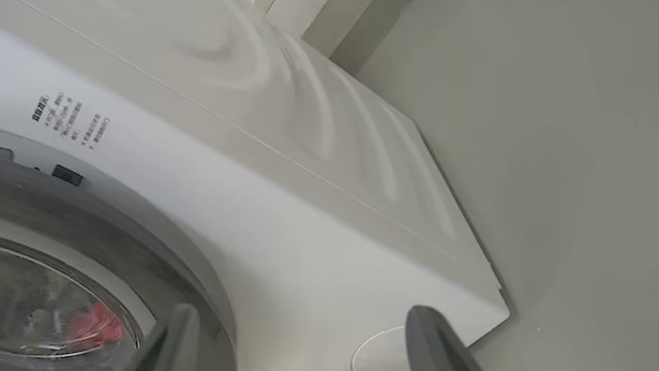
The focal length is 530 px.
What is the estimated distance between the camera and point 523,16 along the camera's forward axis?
0.75 m

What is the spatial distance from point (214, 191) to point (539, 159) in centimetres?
40.1

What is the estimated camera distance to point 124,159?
1.163 ft

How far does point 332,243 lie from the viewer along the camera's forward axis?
42.8cm

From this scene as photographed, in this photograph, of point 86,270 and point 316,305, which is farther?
point 316,305

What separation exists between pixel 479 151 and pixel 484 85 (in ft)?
0.37

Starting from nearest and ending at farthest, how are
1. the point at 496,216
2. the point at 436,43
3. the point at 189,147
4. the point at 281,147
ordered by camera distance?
the point at 189,147
the point at 281,147
the point at 496,216
the point at 436,43

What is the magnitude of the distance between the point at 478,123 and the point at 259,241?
419 millimetres

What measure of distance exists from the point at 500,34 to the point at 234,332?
22.77 inches

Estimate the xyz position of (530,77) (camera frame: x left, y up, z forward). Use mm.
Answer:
(-250, 133, 687)

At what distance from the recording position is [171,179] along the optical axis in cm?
36.9

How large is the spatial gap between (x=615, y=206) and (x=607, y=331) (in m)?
0.12

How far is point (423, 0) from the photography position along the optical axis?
3.280ft

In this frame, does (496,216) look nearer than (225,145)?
No

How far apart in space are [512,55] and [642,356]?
1.442 feet

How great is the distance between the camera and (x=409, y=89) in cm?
90.0

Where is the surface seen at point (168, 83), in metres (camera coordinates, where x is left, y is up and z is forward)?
(0.119, 0.075, 0.383)

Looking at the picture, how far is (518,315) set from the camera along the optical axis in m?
0.54

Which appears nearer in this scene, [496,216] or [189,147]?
[189,147]

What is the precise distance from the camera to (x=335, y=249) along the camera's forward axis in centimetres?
43.4

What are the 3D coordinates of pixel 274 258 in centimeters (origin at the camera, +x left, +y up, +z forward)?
(4.6, -6.2, 42.9)

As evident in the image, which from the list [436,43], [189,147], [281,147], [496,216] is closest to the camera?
[189,147]

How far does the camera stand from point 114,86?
334mm
